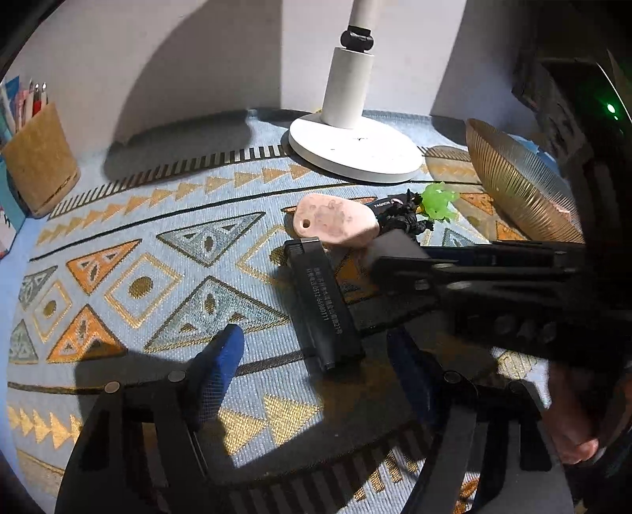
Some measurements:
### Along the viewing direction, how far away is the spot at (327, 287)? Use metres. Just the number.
0.132

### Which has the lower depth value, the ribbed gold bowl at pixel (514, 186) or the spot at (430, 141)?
ribbed gold bowl at pixel (514, 186)

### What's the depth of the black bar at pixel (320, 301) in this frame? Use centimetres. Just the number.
12.7

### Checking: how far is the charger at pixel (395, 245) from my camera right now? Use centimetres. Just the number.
13.7

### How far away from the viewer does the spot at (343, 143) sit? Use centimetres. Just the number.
22.9

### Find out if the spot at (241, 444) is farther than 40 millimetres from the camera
yes

